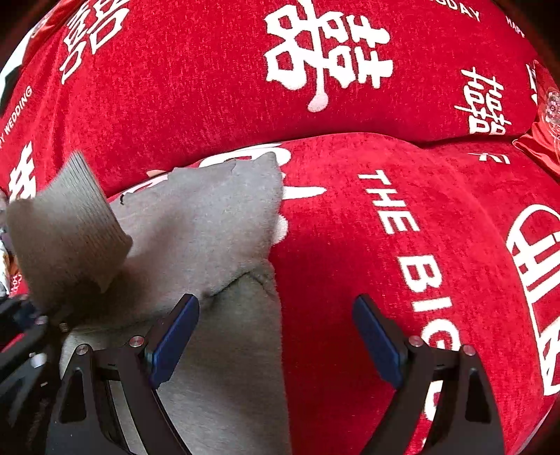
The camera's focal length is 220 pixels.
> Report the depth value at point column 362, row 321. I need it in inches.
3.8 inches.
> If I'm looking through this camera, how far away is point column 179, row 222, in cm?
20.8 centimetres.
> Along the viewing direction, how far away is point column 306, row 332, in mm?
123 millimetres.
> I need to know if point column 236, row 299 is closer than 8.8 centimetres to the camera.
No.
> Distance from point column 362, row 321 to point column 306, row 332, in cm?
3.9 centimetres.
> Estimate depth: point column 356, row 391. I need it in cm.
9.3 centimetres.
